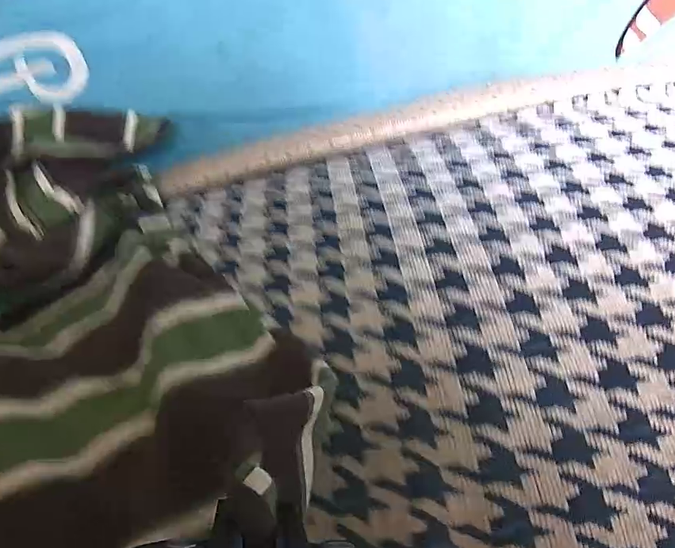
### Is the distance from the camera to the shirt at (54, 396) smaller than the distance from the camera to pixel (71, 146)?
yes

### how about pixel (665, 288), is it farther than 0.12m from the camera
yes

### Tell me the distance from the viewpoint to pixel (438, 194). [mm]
300mm

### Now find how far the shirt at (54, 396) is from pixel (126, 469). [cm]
5.4cm

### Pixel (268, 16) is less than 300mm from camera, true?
no

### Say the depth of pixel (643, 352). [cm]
19.8cm

